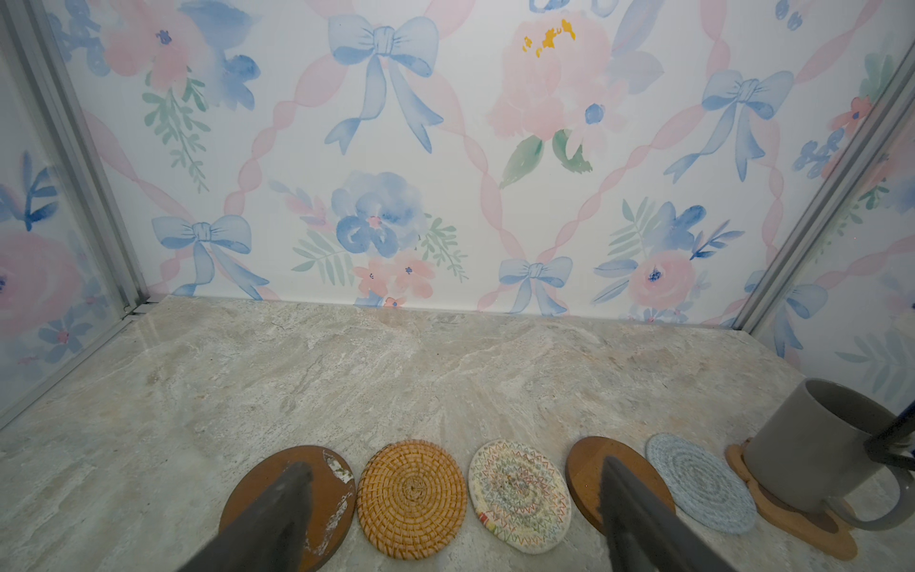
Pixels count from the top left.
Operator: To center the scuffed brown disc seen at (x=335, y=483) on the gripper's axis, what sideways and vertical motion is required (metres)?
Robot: In the end effector's frame, pointing the fingers straight at the scuffed brown disc seen at (x=335, y=483) calls for a shift of 0.107 m to the left and 0.199 m down.
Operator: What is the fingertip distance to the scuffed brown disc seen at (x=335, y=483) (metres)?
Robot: The scuffed brown disc seen at (x=335, y=483) is 0.263 m away.
